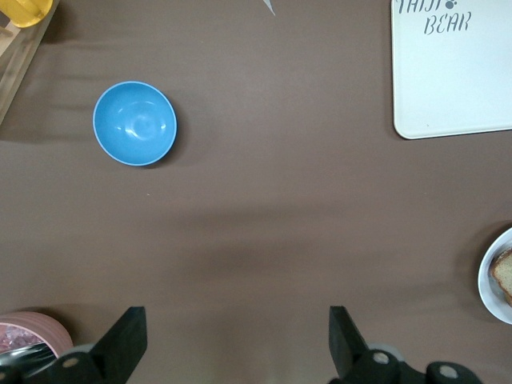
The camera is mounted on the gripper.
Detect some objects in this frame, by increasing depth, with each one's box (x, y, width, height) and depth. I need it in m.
1. blue bowl: [93, 81, 84, 85], 0.540 m
2. white rectangular tray: [391, 0, 121, 139], 0.550 m
3. pink bowl: [0, 312, 73, 46], 0.551 m
4. white plate: [478, 228, 34, 96], 0.617 m

